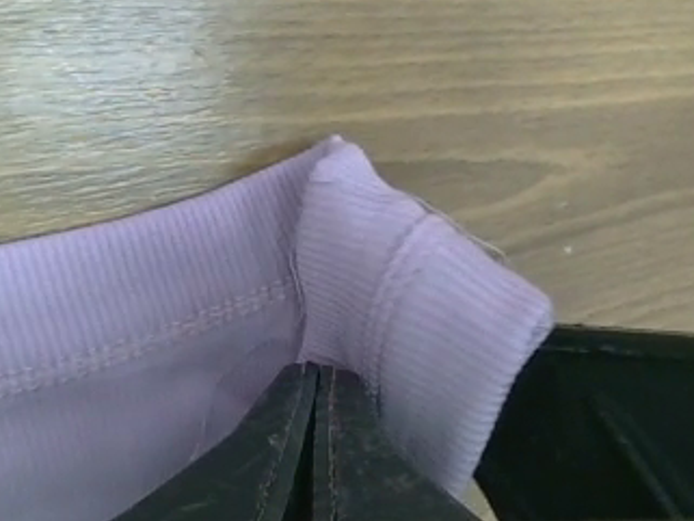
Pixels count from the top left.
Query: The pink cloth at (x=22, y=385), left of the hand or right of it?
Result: Left.
